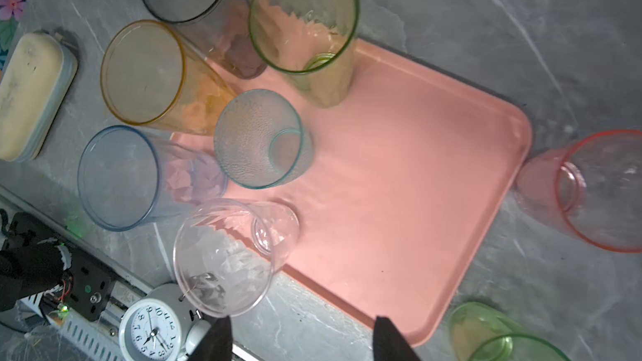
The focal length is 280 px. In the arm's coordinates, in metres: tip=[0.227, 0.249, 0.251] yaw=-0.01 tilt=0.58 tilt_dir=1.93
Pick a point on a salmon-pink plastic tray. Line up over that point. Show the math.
Salmon-pink plastic tray: at (424, 145)
Going straight down, the gripper lands at: (342, 238)
Gap right in the image: about 0.091 m
Gap up in the image: about 0.099 m
Image right, in the arm's axes = (cos(yaw), sin(yaw)) = (cos(-0.01), sin(-0.01)) = (1.000, -0.010)
Image up, in the arm's axes = (-sin(yaw), cos(yaw)) = (0.010, 1.000)
Move = gap right * image right + gap up * image up = 0.091 * (1.000, -0.010) + 0.099 * (0.010, 1.000) = (0.092, 0.098) m
New position = tip + move = (0.227, 0.249) + (0.092, 0.098) = (0.319, 0.347) m
Distance to move = sqrt(0.092^2 + 0.098^2) = 0.134 m
Already lined up (within 0.02 m)? 0.134 >= 0.02, so no
